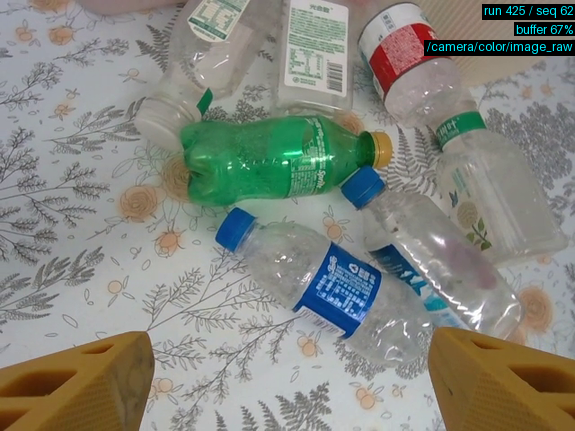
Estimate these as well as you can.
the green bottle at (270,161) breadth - 5.8 cm.
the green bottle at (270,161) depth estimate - 24.2 cm.
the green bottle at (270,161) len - 14.5 cm.
